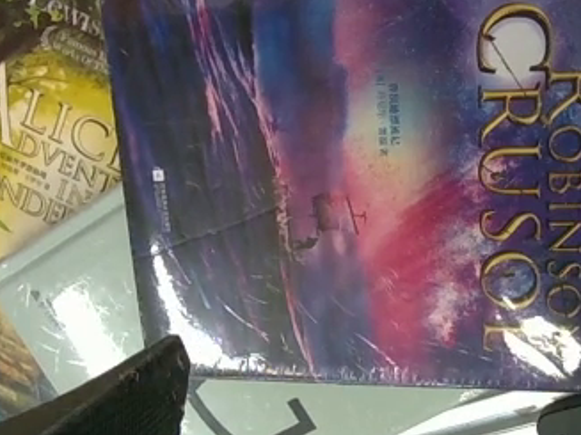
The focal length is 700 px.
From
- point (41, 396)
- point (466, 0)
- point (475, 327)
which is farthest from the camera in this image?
point (41, 396)

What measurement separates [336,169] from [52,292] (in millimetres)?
145

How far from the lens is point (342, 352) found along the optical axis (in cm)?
26.2

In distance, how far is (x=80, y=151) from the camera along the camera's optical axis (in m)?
0.326

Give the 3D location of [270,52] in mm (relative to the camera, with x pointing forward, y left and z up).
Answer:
(249, 6, 57)

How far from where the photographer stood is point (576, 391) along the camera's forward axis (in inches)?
9.36

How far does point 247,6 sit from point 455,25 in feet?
0.240

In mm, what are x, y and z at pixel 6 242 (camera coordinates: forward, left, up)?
(345, 130, -12)

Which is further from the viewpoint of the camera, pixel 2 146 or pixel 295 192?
pixel 2 146

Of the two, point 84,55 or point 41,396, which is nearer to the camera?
point 84,55

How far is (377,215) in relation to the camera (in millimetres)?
248

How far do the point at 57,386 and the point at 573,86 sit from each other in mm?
257

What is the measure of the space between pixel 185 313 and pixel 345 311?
0.064 metres

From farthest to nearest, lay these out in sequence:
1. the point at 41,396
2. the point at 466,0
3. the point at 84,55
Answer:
the point at 41,396
the point at 84,55
the point at 466,0

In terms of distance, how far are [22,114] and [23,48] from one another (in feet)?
0.093

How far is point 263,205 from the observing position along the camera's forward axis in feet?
0.855

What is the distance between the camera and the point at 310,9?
0.791 feet

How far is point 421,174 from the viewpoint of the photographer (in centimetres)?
23.9

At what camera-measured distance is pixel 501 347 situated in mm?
242

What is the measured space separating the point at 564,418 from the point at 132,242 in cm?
19.4

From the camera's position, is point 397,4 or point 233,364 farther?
point 233,364

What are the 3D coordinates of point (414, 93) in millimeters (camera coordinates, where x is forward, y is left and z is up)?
(234, -42, 42)

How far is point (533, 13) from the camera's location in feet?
0.696
